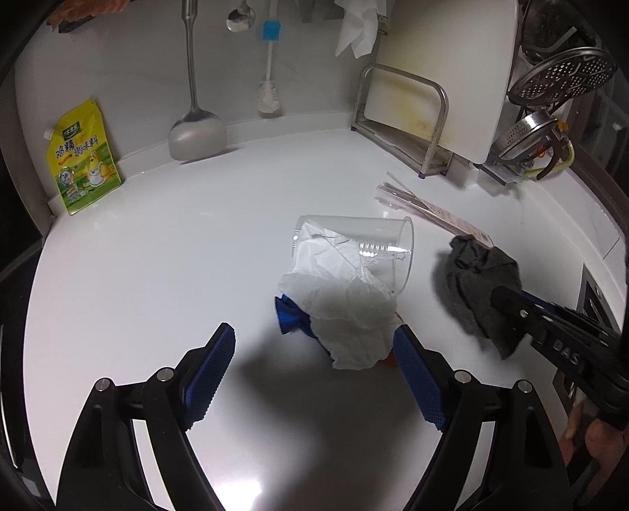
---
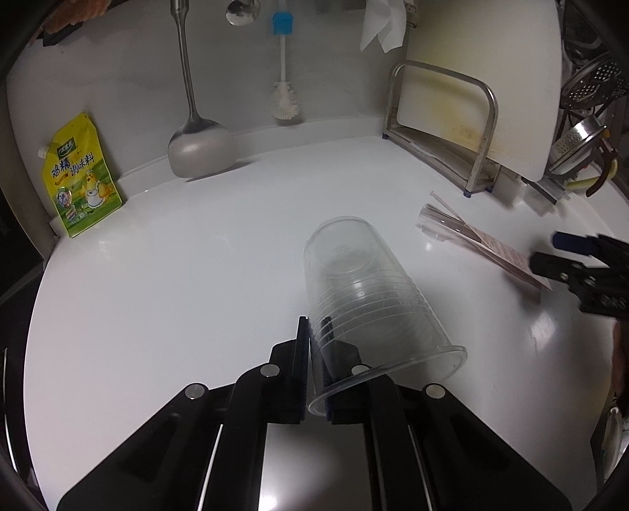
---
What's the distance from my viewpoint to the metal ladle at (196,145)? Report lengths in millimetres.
248
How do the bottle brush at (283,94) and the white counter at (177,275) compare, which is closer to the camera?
white counter
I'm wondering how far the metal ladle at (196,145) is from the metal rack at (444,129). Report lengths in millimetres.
347
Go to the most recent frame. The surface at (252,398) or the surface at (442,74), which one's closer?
surface at (252,398)
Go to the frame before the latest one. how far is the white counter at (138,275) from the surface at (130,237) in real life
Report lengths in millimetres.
71
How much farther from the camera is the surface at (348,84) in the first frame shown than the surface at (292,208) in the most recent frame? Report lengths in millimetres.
139
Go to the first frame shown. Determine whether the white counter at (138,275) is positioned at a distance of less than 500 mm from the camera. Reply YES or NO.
YES.
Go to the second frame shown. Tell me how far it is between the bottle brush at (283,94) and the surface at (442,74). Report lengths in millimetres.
241
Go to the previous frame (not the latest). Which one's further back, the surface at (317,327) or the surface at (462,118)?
surface at (462,118)
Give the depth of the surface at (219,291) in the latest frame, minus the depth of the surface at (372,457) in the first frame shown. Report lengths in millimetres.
63
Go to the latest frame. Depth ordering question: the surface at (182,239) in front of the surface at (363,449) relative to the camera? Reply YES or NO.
NO.
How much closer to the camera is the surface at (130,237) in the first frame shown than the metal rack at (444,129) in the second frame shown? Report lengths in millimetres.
49
